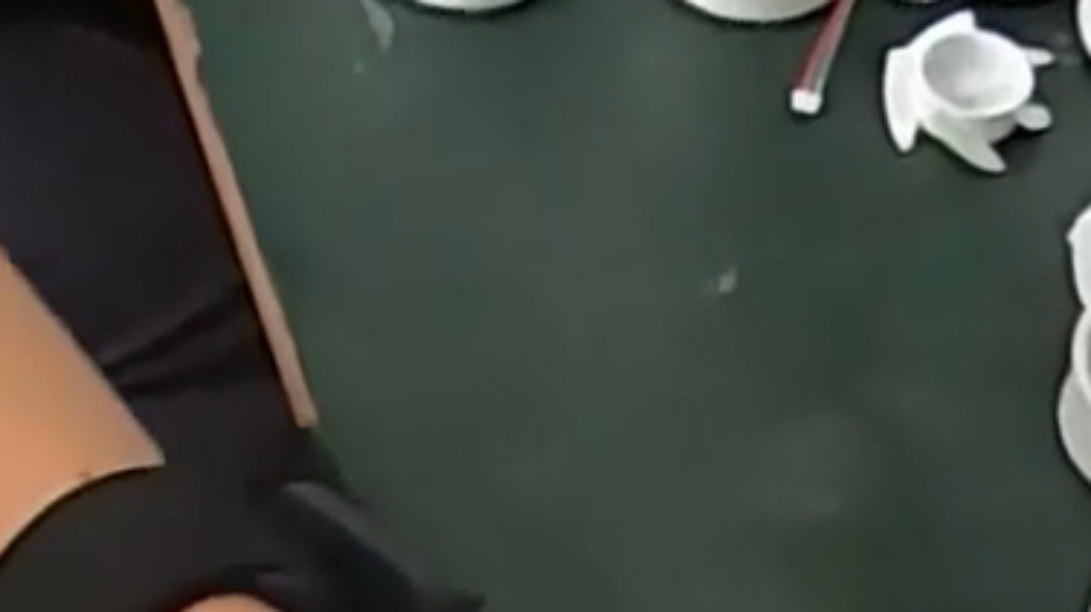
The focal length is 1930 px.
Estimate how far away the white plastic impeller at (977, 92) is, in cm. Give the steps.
Edges: (882, 113), (1050, 113)
Actual size ≈ 4.2 cm
Size in pixels = 1050 - 882 = 168 px
Depth = focal length × actual size / size in pixels = 1930 × 4.2 / 168 = 48.2 cm
